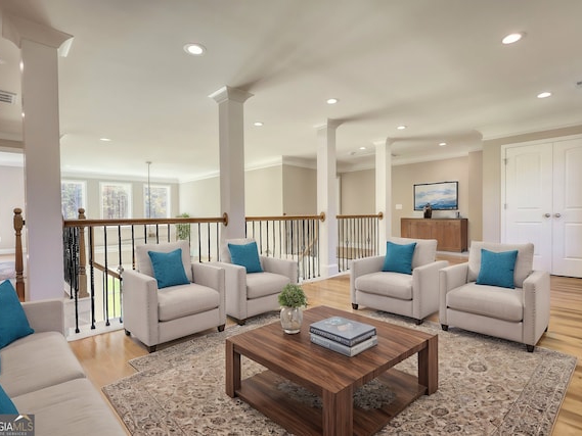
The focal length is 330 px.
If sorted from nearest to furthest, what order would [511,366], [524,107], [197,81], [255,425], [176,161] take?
[255,425] → [511,366] → [197,81] → [524,107] → [176,161]

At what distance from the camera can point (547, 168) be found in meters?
5.27

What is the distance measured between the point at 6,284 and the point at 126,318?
1.15 m

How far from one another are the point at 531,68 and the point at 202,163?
25.9 ft

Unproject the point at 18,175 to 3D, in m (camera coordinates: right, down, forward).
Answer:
(-7.66, -1.21, 9.40)

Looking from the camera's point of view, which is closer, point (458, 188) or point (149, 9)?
point (149, 9)

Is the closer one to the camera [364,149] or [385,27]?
[385,27]

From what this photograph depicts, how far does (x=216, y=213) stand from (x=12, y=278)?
570cm

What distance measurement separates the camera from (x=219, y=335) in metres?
3.02

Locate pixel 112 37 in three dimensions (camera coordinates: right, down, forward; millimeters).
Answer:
(-1463, -1482, 2714)

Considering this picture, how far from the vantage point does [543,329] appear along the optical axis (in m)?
2.76

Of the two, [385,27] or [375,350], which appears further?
[385,27]

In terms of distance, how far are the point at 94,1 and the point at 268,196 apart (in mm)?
6646

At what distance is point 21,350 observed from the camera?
1735 millimetres

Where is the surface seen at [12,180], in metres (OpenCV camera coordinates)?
(-7.74, -1.05, 9.29)

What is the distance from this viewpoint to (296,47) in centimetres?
289

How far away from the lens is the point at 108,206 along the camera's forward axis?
11071 millimetres

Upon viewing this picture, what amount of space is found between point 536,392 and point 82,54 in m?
4.37

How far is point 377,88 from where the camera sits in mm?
3859

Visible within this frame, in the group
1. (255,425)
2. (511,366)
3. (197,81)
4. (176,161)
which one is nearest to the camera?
(255,425)

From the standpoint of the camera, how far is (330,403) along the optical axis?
145cm

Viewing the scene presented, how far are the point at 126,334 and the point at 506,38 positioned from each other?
167 inches

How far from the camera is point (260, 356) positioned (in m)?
1.80
